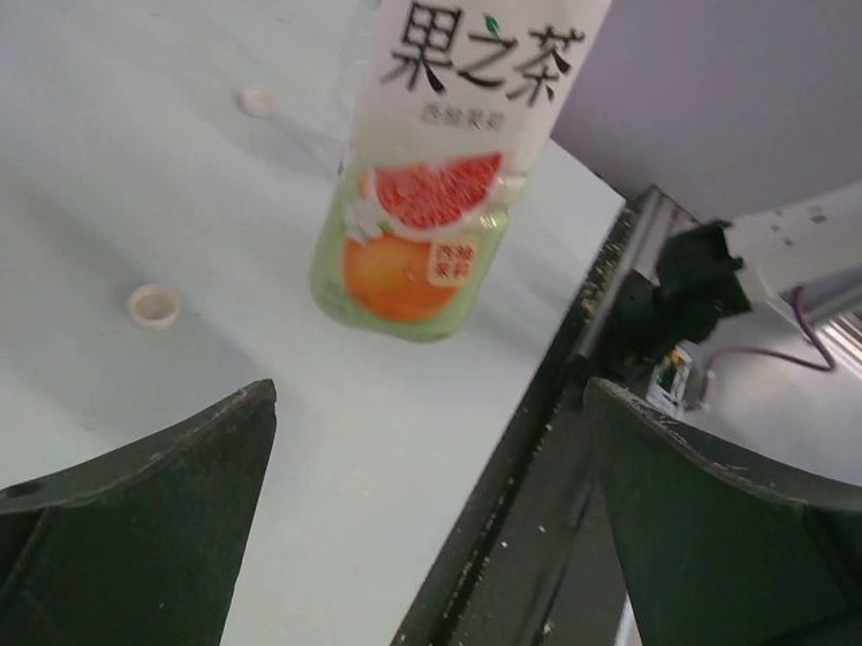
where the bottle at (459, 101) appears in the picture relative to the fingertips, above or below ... Above
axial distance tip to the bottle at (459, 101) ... 98 millimeters
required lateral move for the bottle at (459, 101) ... Right
